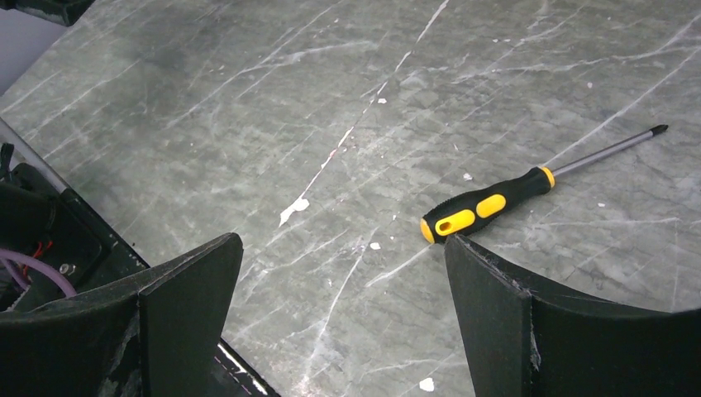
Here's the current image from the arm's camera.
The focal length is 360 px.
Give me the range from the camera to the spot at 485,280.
0.103 metres or so.

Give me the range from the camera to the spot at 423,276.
0.274 metres or so.

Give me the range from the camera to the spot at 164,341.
0.091 metres or so.

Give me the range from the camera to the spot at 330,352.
0.270 metres or so.

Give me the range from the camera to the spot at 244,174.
0.351 metres or so.

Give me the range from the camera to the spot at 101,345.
0.069 metres or so.

